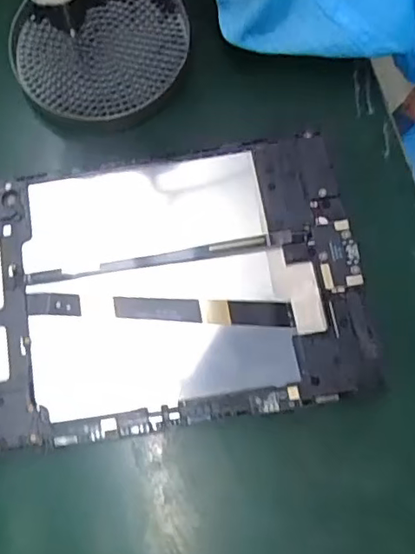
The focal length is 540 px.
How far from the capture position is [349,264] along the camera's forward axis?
0.981 ft

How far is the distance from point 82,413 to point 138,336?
49mm

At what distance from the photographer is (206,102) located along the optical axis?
1.232 ft

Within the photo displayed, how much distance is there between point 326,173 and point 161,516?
0.690 feet

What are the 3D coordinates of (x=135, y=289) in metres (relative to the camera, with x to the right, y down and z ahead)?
(-0.041, 0.006, 0.292)

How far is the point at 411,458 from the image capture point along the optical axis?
11.83 inches

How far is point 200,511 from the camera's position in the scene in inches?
11.81

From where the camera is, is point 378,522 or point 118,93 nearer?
point 378,522

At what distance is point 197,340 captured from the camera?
287mm

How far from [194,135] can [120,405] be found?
0.622ft

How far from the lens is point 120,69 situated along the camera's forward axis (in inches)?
13.36

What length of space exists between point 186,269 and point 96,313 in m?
0.054

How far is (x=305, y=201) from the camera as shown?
0.308 metres

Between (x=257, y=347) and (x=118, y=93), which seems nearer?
(x=257, y=347)

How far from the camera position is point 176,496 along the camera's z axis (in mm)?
299

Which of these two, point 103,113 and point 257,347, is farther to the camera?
point 103,113

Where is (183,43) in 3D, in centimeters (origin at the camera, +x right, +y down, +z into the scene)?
(-1.7, -15.3, 34.5)

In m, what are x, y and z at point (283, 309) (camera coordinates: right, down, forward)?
(0.039, 0.017, 0.296)

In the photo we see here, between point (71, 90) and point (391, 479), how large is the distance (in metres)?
0.294

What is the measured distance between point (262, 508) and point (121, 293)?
139 mm

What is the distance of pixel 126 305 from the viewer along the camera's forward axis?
29.0 cm
